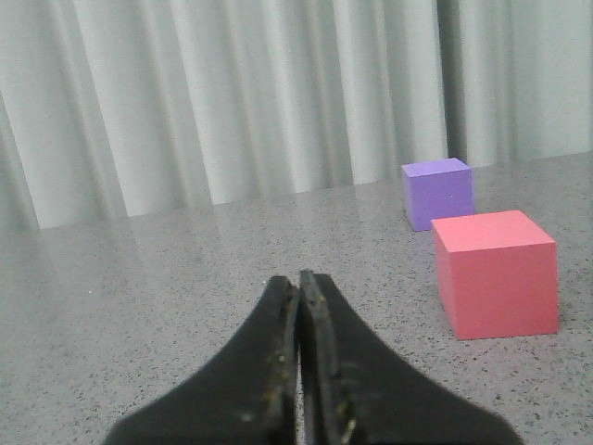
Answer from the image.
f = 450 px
<question>The spot at column 489, row 55 or the spot at column 107, row 292: which one is farther away from the camera?</question>
<answer>I think the spot at column 489, row 55.</answer>
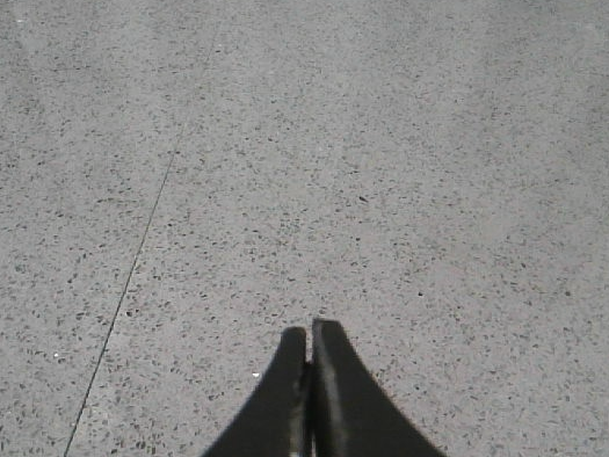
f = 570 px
<question>The spot at column 508, row 245 or the spot at column 161, row 59: which one is farther away from the camera?</question>
<answer>I think the spot at column 161, row 59.</answer>
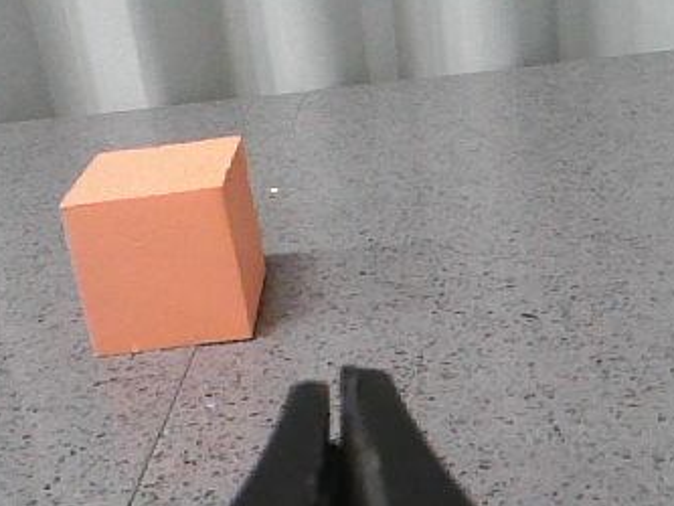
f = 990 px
<question>The spot at column 100, row 470 or the spot at column 247, row 235: which one is farther away from the camera?</question>
<answer>I think the spot at column 247, row 235.</answer>
